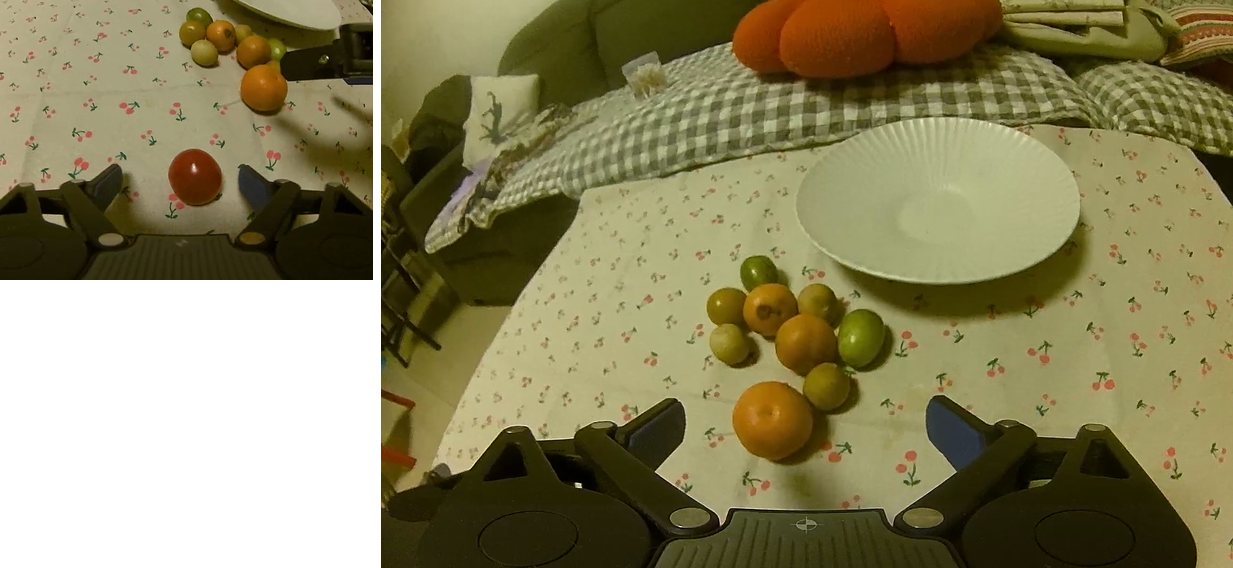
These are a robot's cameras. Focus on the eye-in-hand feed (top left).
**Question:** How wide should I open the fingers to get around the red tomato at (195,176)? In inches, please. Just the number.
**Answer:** 1.2

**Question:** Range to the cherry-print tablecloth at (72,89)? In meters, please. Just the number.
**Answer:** 0.202

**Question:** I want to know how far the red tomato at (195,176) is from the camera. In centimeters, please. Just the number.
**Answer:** 13.1

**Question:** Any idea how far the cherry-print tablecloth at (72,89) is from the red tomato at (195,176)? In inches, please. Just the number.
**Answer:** 5.5

